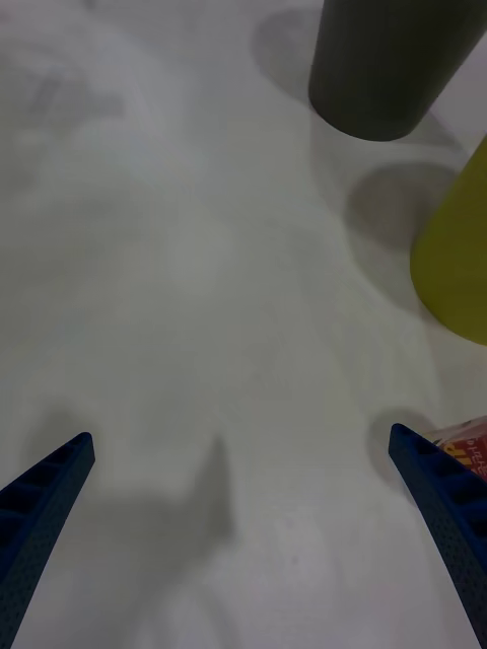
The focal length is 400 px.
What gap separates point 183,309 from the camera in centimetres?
36.3

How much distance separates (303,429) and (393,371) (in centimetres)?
10.5

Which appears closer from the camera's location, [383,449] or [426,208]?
[383,449]

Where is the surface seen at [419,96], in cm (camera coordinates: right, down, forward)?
(20.1, -25.8, 43.9)

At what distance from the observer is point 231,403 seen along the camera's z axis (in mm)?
334

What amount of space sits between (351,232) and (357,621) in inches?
13.73

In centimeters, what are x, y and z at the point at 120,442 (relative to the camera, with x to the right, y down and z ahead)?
(-9.2, 8.9, 30.6)

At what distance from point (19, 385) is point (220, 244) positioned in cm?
21.9

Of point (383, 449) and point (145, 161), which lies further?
point (145, 161)

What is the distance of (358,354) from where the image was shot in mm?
372

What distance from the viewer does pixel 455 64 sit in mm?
410

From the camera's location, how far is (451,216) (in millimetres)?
338

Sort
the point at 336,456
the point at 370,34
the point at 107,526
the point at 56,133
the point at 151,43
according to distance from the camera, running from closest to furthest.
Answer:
the point at 107,526, the point at 336,456, the point at 370,34, the point at 56,133, the point at 151,43

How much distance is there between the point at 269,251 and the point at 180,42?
0.35m

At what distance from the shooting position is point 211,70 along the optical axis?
1.683 ft

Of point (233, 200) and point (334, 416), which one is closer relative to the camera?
point (334, 416)

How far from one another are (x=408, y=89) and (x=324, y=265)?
0.22 meters

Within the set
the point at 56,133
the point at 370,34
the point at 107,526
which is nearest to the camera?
the point at 107,526

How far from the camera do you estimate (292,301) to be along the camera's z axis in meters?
0.39

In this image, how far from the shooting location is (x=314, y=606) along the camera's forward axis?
281mm

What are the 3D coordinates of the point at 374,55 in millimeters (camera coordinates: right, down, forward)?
(138, -277, 400)

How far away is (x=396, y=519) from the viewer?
31.6 centimetres
